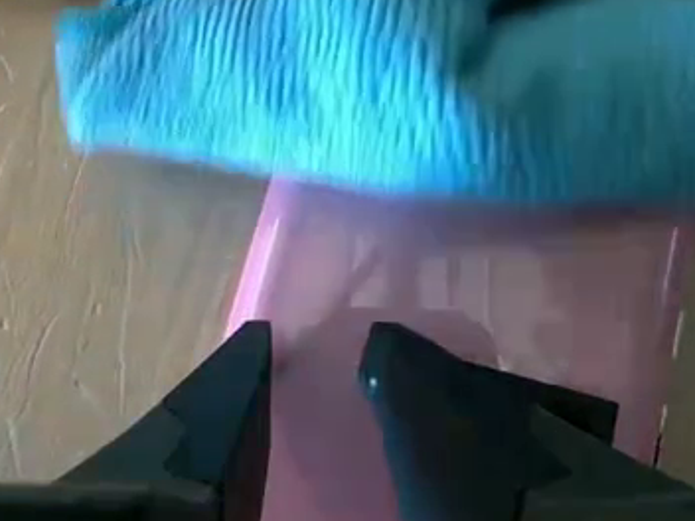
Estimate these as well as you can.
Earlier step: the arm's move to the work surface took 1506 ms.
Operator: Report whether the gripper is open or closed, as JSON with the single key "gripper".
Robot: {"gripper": "open"}
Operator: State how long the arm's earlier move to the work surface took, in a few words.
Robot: It took 1506 ms.
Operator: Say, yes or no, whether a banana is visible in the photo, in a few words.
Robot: No, there isn't one.
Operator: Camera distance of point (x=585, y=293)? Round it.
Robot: By my estimate, point (x=585, y=293) is 0.11 m from the camera.
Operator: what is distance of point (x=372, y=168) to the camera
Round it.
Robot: Point (x=372, y=168) appears at a camera distance of 0.09 m.
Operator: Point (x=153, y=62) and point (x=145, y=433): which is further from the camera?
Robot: Of point (x=153, y=62) and point (x=145, y=433), the camera is farther from point (x=153, y=62).
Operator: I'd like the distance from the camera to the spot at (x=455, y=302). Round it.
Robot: The distance between the camera and the spot at (x=455, y=302) comes out to 0.11 m.
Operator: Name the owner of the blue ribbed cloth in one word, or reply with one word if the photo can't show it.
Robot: Unknown
